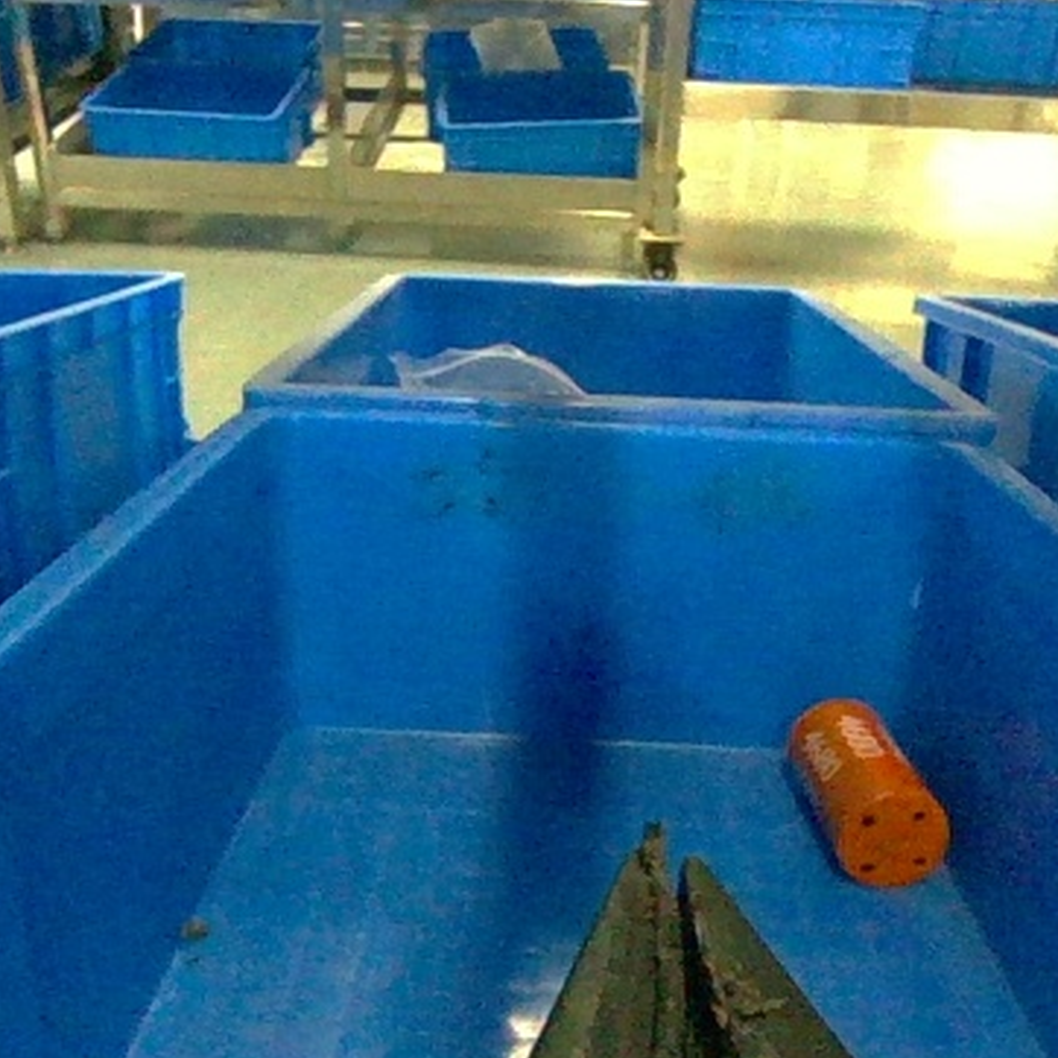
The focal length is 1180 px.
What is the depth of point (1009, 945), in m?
0.403
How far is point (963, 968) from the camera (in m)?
0.414
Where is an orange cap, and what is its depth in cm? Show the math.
Pixel: (869, 790)
Opposite edges: (801, 713), (922, 882)
Apparent size = sqrt((922 - 801)**2 + (882 - 713)**2) = 208 px
Actual size ~ 8.7 cm
Distance = focal length * actual size / apparent size = 1180 * 8.7 / 208 = 49.4 cm
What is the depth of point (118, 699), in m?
0.342
